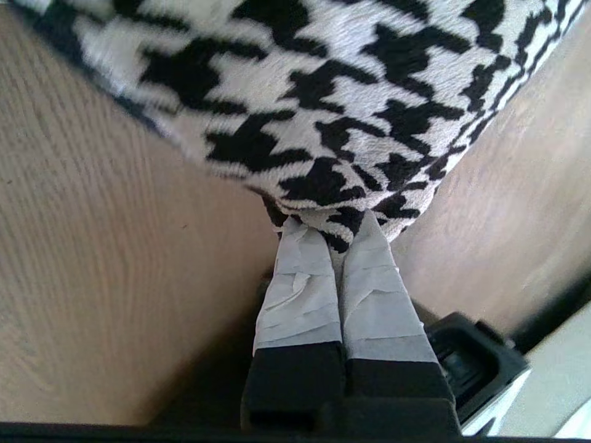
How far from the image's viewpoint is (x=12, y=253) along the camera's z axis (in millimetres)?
329

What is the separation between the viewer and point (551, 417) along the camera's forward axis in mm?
1369

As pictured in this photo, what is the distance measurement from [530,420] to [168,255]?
4.887 feet

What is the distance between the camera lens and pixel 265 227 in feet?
1.629

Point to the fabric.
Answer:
(327,111)

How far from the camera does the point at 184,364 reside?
0.543m

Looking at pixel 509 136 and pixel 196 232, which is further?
pixel 509 136

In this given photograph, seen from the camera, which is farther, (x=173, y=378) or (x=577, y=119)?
(x=577, y=119)

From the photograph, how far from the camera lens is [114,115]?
32.1 cm

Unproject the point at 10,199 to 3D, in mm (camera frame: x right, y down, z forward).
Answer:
(-223, -18, 307)

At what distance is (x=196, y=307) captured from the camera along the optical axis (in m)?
0.498

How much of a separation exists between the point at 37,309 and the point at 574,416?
165.9 centimetres

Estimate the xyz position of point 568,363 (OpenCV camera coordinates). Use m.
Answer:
(1.021, 0.534, 1.488)

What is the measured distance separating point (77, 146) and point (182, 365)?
344 millimetres

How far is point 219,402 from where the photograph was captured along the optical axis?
0.543 metres

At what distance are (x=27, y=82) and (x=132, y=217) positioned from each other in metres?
0.144

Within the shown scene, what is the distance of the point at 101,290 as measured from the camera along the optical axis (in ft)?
1.320

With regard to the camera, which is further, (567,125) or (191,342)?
(567,125)
